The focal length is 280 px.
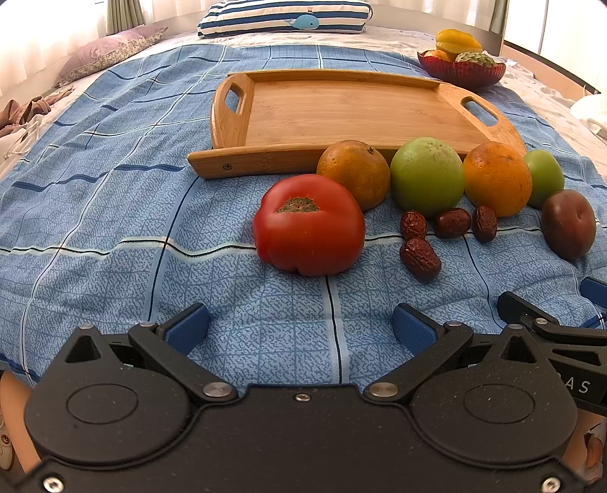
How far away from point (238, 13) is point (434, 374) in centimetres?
127.8

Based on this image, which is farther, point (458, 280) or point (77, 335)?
point (458, 280)

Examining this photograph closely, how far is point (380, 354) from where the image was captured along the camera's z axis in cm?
12.6

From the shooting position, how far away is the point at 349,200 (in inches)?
6.35

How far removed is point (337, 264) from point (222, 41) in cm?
103.8

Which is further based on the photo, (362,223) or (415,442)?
(362,223)

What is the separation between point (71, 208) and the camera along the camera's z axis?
209 millimetres

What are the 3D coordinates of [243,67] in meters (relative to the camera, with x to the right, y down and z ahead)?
(-0.115, -0.335, 0.470)

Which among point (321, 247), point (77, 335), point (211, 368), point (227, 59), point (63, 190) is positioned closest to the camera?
point (77, 335)

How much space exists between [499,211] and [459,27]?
71.15 inches

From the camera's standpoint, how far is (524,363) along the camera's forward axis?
0.185 feet

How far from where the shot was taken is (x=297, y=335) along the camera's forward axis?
5.25 inches

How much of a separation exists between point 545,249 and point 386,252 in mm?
155

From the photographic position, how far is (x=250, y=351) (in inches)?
5.01

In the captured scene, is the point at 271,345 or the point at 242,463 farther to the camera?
the point at 271,345

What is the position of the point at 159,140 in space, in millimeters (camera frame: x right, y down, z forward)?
(-159, -110, 273)

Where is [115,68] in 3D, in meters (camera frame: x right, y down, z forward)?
(-0.462, -0.422, 0.486)

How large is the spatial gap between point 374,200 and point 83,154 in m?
0.342

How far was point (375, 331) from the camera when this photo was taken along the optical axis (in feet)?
0.449

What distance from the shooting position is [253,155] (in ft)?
0.699

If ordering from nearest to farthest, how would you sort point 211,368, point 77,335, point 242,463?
point 242,463 < point 77,335 < point 211,368

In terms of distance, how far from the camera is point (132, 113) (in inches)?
13.17

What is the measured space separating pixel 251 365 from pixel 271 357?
0.033 feet
